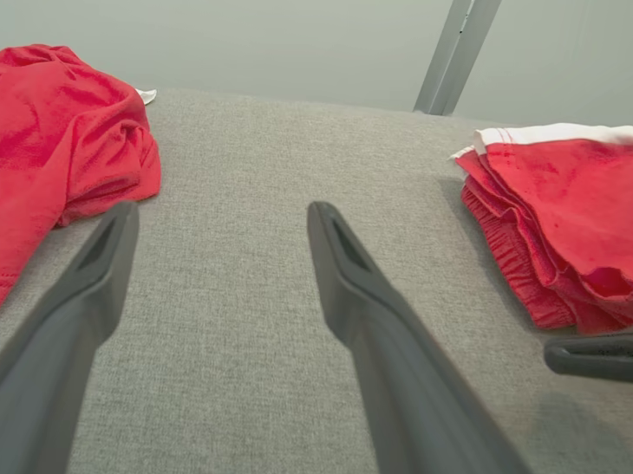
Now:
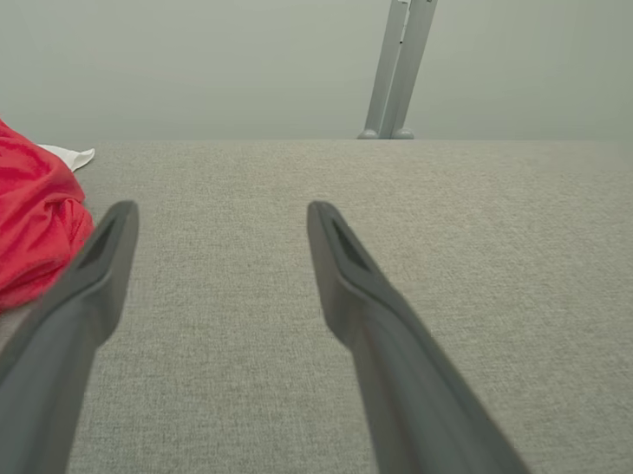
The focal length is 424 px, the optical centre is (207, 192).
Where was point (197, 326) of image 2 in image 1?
[255, 253]
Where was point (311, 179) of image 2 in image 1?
[368, 141]
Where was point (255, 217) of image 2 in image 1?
[312, 168]
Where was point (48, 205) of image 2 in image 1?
[122, 128]
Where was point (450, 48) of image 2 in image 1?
[515, 35]
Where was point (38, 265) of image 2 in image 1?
[113, 180]
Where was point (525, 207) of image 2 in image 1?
hidden
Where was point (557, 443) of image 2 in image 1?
[595, 396]
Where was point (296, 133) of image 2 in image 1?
[344, 106]
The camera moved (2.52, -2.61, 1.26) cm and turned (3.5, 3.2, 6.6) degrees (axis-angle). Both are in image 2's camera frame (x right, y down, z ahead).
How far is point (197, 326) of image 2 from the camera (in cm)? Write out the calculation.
Match in image 1: (255, 253)
Lens distortion: small
Corrected for the turn = (255, 253) rotated by (-3.5, -3.2, -6.6) degrees = (240, 275)
Shift in y = 275 - 326 = -51 px
Pixels from centre = 275 - 192 = 83 px
Depth = (focal length × move down - pixels from centre × move ahead) / shift = (424 × (-2.61) - 83 × 1.26) / (-51) = (-1106.64 - 104.58) / (-51) = -1211.22 / (-51) = 23.7 cm
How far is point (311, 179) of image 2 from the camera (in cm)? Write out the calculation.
Match in image 1: (368, 141)
Lens distortion: small
Corrected for the turn = (368, 141) rotated by (-3.5, -3.2, -6.6) degrees = (335, 151)
Shift in y = 151 - 179 = -28 px
Pixels from centre = 151 - 192 = -41 px
Depth = (focal length × move down - pixels from centre × move ahead) / shift = (424 × (-2.61) - (-41) × 1.26) / (-28) = (-1106.64 - (-51.66)) / (-28) = -1054.98 / (-28) = 37.7 cm
